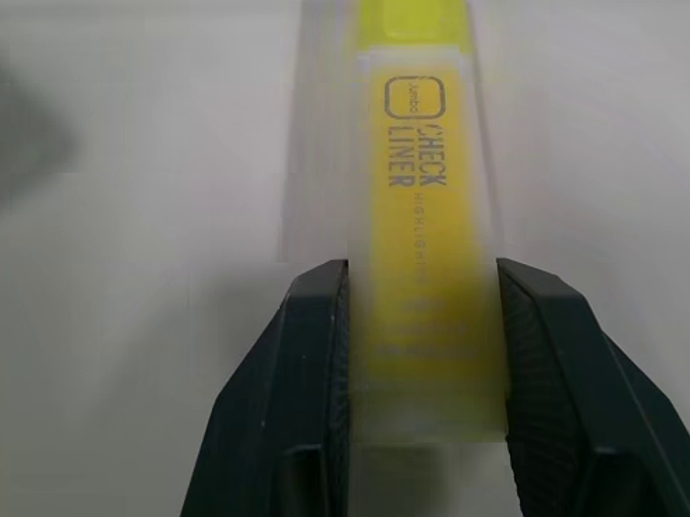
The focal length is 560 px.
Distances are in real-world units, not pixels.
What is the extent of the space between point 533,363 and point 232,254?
0.07 metres

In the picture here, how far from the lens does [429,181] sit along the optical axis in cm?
9.4

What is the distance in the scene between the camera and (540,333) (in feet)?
0.23

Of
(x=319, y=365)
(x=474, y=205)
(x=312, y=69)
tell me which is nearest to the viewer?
(x=319, y=365)

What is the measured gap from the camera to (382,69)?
0.10m

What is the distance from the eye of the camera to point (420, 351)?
0.08 m

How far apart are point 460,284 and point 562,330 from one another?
2.0cm

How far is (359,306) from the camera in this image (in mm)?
85

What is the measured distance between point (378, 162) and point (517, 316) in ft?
0.12

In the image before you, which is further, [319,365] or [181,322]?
[181,322]

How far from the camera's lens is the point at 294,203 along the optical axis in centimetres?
12.1

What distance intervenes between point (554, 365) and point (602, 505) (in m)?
0.02

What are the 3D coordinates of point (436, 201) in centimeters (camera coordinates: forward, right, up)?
(9.2, 1.5, 1.0)

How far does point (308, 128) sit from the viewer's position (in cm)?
13.0

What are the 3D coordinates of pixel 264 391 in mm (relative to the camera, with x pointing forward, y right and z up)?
(65, -9, -15)

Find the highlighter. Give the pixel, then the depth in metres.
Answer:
(419, 183), 0.093 metres

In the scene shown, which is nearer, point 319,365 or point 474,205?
point 319,365

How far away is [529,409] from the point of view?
0.234ft
